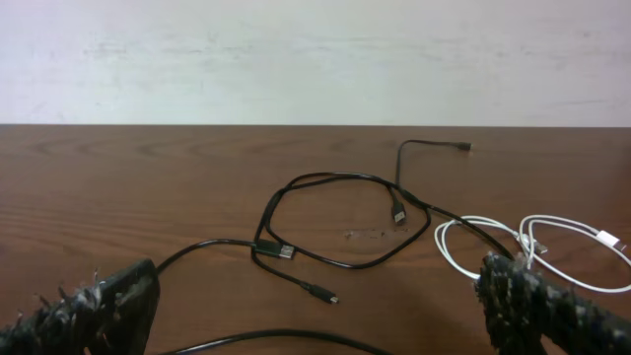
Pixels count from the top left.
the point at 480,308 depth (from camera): 0.273 m
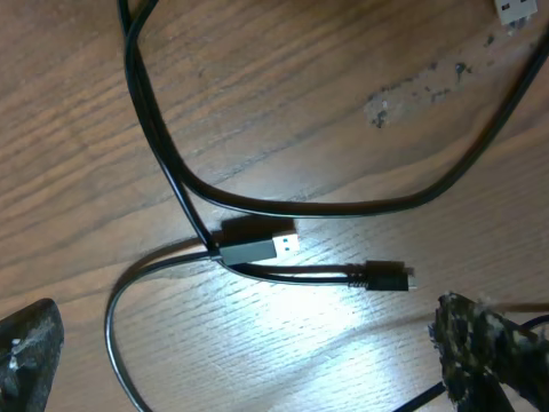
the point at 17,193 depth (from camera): 0.183 m
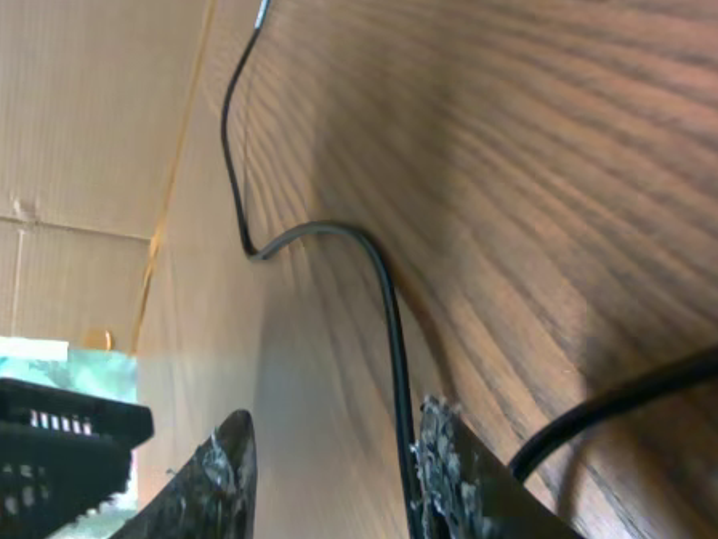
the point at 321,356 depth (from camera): 0.213 m
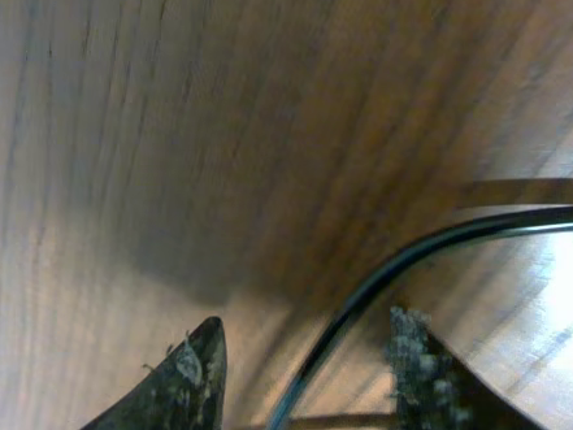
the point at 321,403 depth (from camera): 0.114 m
